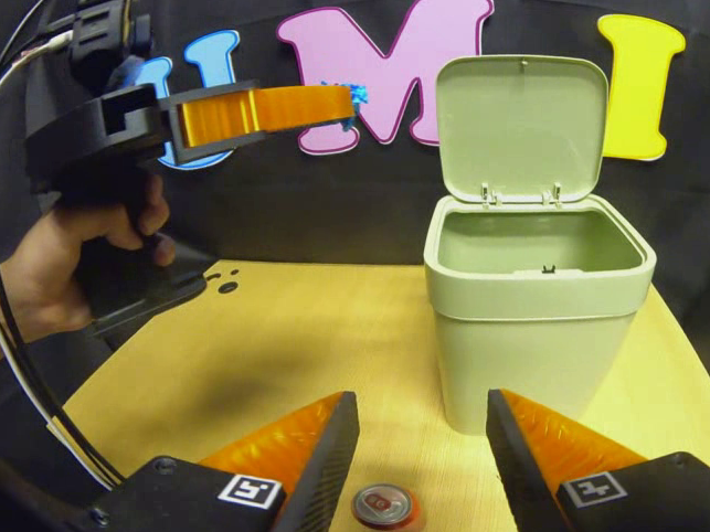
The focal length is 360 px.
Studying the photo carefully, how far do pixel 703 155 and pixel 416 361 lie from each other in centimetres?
65.2

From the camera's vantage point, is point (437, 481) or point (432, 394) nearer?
point (437, 481)

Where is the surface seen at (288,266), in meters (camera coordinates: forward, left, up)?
(0.890, 0.168, -0.003)

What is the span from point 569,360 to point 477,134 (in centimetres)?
27.6

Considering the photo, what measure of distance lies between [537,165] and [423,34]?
11.44 inches

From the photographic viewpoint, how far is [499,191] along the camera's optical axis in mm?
379

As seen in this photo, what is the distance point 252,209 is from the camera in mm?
756

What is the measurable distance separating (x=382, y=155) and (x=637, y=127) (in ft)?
1.438

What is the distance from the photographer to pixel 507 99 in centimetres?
30.4

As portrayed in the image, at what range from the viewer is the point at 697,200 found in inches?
16.47

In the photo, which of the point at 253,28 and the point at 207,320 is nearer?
the point at 253,28

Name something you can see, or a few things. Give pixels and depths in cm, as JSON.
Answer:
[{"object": "bare wooden desktop", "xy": [308, 358], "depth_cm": 57.4}]

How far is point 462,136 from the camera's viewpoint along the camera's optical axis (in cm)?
34.9

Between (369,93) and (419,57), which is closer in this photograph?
(419,57)

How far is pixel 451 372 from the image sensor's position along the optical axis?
315 mm

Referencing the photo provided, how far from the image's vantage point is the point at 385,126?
0.535 metres

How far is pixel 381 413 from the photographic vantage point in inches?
17.52

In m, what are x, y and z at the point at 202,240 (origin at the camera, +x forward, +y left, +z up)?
(0.888, 0.410, 0.072)
